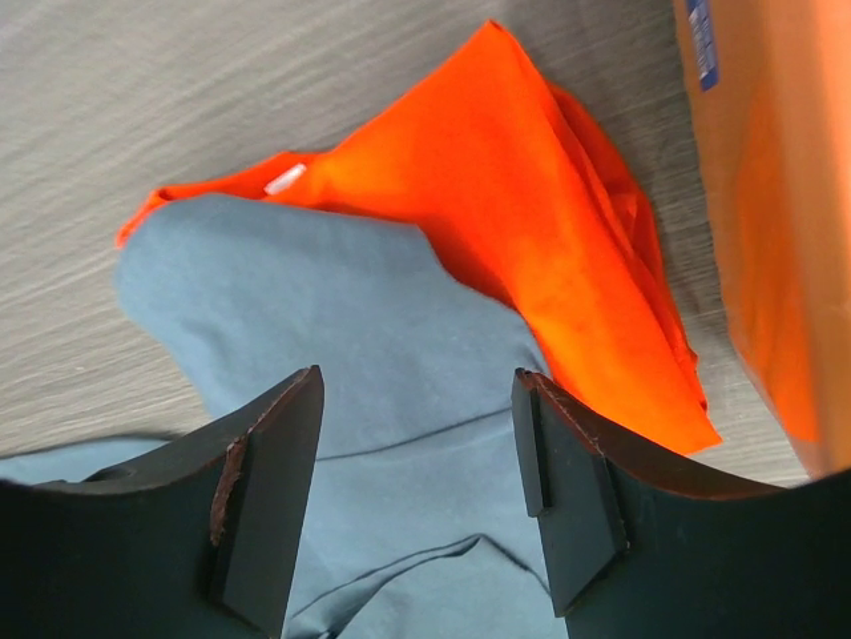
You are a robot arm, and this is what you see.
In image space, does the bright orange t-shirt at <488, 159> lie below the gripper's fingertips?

no

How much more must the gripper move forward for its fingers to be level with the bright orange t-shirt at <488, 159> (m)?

0.100 meters

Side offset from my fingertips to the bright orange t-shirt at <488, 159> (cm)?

right 2.7 centimeters

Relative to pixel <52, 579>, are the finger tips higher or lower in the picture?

higher

